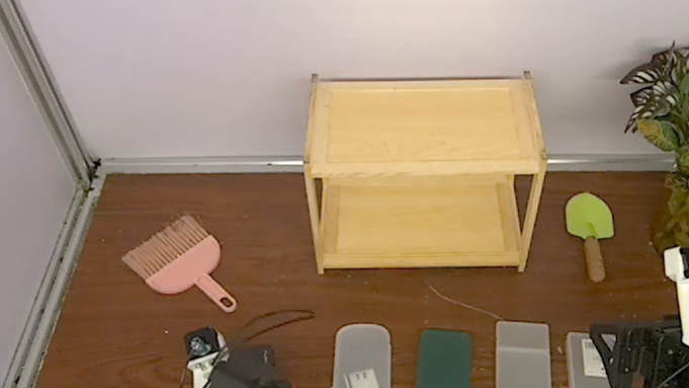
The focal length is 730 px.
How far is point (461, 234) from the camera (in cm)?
111.4
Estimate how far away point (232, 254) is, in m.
1.121
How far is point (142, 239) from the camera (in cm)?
112.4
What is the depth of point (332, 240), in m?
1.110
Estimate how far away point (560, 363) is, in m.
0.994
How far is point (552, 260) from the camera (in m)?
1.095
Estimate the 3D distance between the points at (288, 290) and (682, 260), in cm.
59.0
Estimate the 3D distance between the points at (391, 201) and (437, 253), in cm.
12.4
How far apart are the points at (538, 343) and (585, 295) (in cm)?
12.9
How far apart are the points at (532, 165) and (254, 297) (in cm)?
44.7
